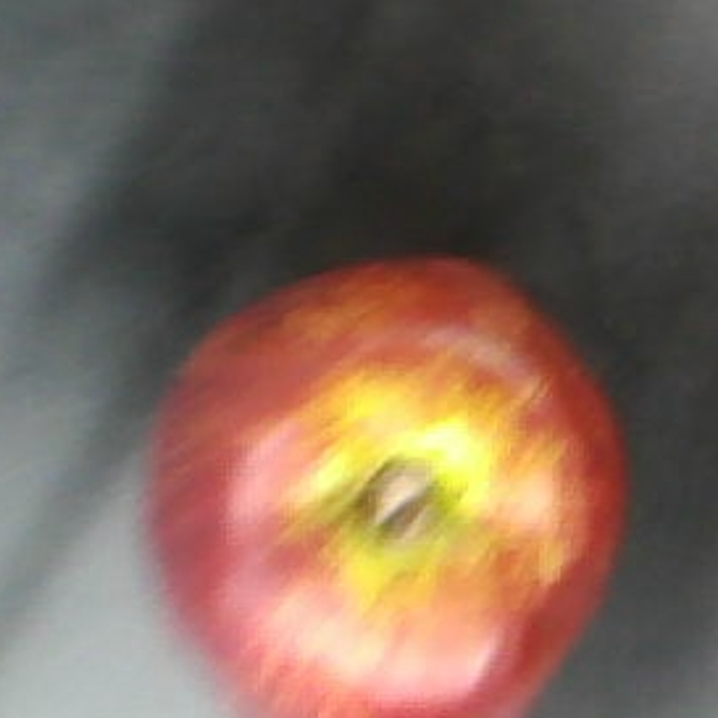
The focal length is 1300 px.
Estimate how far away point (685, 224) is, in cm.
25.4
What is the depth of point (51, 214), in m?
0.248
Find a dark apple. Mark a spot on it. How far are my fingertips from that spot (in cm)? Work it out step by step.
Where the fingertips would meet: at (429, 555), depth ≈ 12.0 cm
Dark apple: at (387, 493), depth ≈ 17.2 cm
Ahead = object depth − fingertip depth = 17.2 − 12.0 = 5.2 cm
Right of the fingertips ≈ -0.5 cm
Down from the fingertips ≈ 0.5 cm
Distance = √(ahead² + right² + down²) = √(5.2² + (-0.5)² + 0.5²) = 5.2 cm
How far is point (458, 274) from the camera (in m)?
0.204
